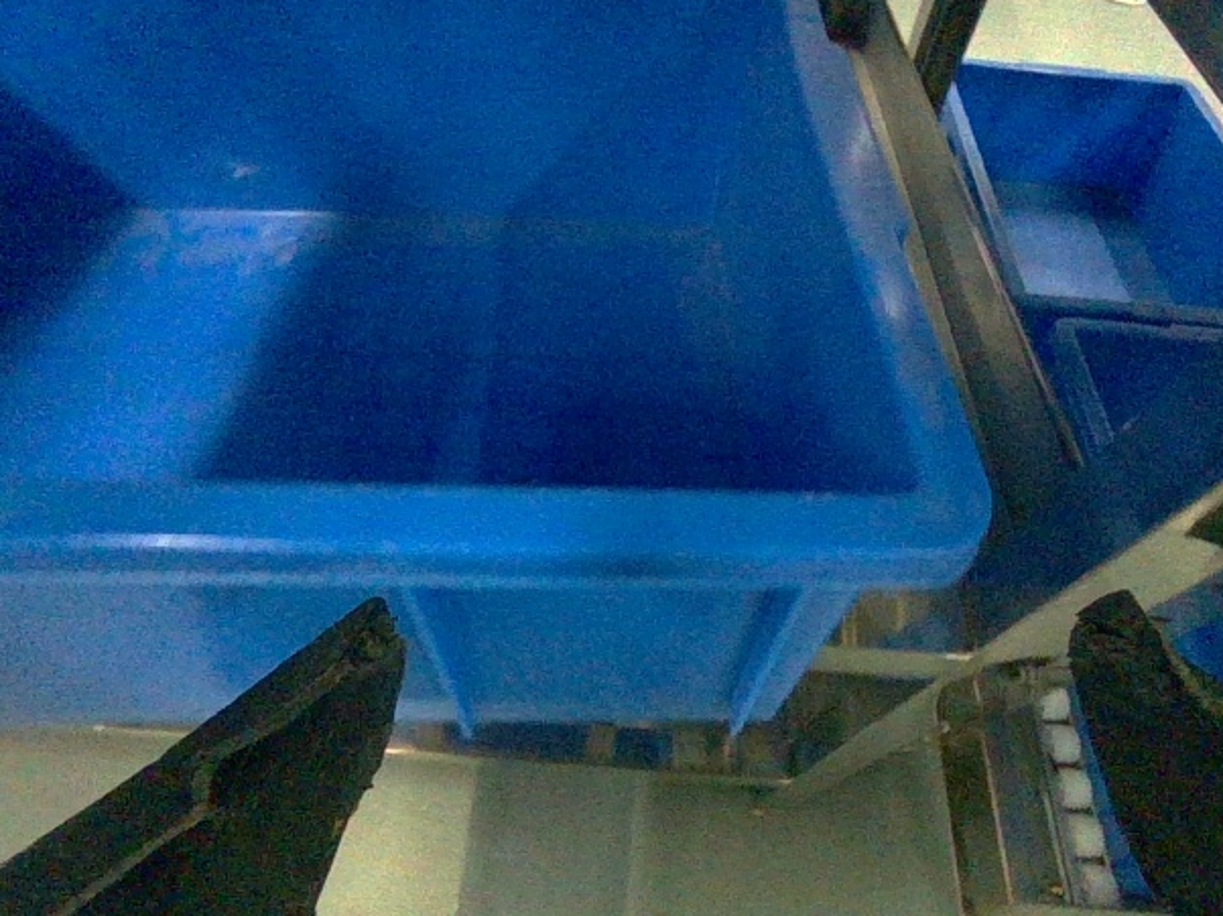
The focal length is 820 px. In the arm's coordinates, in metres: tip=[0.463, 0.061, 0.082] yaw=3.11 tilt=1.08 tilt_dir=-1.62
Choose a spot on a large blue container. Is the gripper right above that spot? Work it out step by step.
Large blue container: pixel (510, 535)
Going straight down, the gripper lands at: (673, 835)
Error right in the picture ≈ -0.040 m
Error up in the picture ≈ 0.039 m
Picture right, in the arm's axes = (cos(yaw), sin(yaw)) = (cos(3.11), sin(3.11)) = (-1.000, 0.032)
Picture up, in the arm's axes = (-sin(yaw), cos(yaw)) = (-0.032, -1.000)
Move = error right * picture right + error up * picture up = -0.040 * (-1.000, 0.032) + 0.039 * (-0.032, -1.000) = (0.039, -0.040) m
New position = tip + move = (0.463, 0.061) + (0.039, -0.040) = (0.502, 0.021) m
Length of the move = sqrt(0.039^2 + (-0.040)^2) = 0.056 m
Lined up (within 0.02 m)? 0.056 >= 0.02, so no
